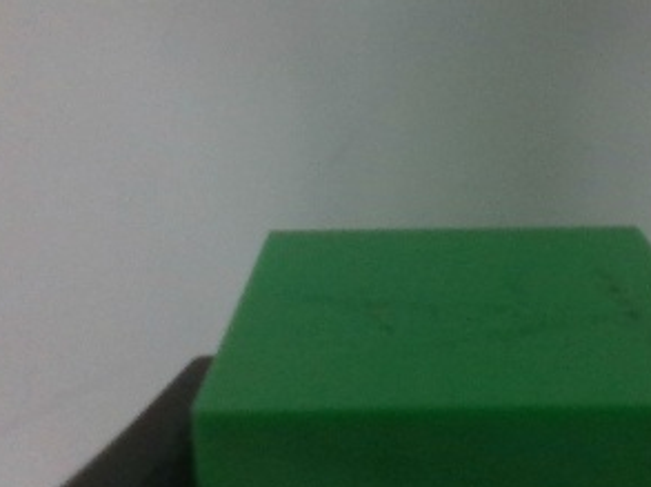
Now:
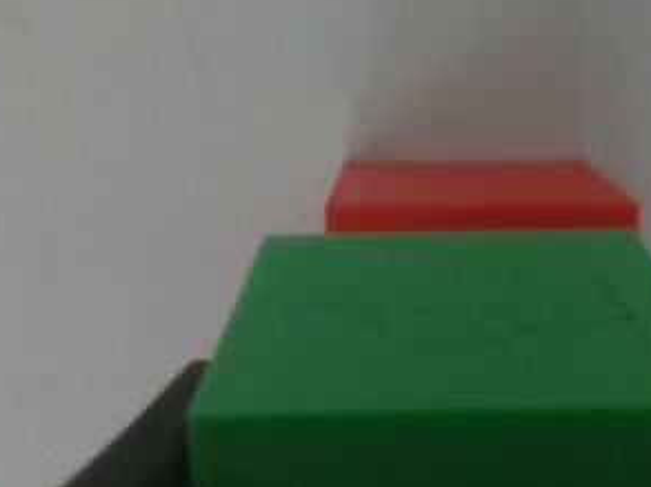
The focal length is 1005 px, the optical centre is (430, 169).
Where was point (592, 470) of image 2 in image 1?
moved
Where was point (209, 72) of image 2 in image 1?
out of view
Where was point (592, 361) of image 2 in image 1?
on the gripper
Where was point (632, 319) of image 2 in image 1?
on the gripper
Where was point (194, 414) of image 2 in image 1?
on the gripper
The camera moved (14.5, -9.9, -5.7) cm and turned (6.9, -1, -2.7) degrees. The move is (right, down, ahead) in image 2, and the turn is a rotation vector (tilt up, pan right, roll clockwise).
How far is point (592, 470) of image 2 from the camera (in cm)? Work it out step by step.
Match in image 1: it moved, so can't triangulate
Depth ≈ 9.6 cm
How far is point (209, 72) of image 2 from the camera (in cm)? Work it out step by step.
Match in image 1: out of view, so can't triangulate
Depth ≈ 19.8 cm
